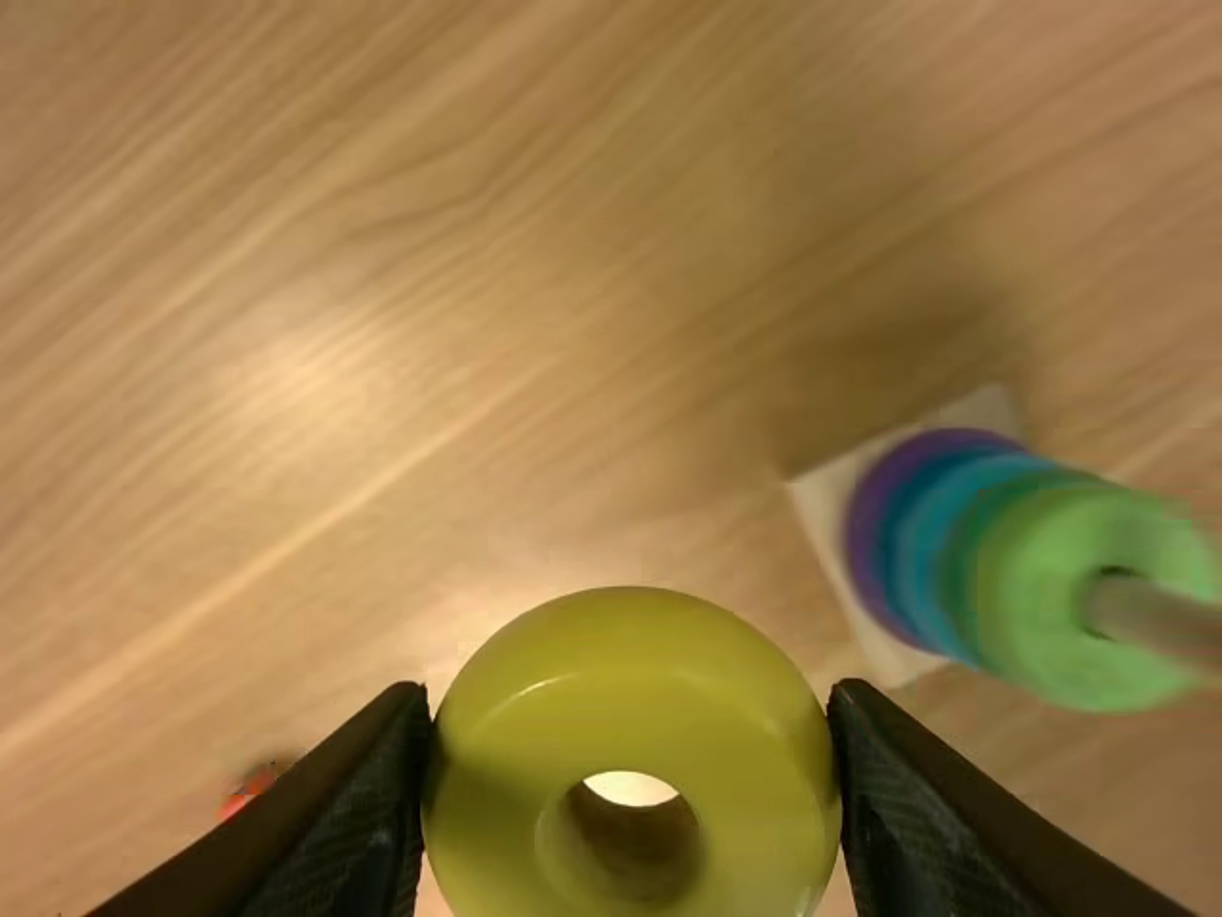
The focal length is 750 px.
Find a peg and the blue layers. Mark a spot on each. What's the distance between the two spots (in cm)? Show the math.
Peg: pixel (1152, 619), depth: about 15.0 cm
Blue layers: pixel (921, 556), depth: about 21.1 cm
Gap in the image plane: about 2.3 cm
Depth gap = 21.1 - 15.0 = 6.1 cm
Distance = sqrt(gap in the image plane^2 + depth gap^2) = sqrt(2.3^2 + 6.1^2) = 6.5 cm
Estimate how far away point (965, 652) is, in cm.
20.0
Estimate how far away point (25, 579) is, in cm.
29.9
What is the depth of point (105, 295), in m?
0.29
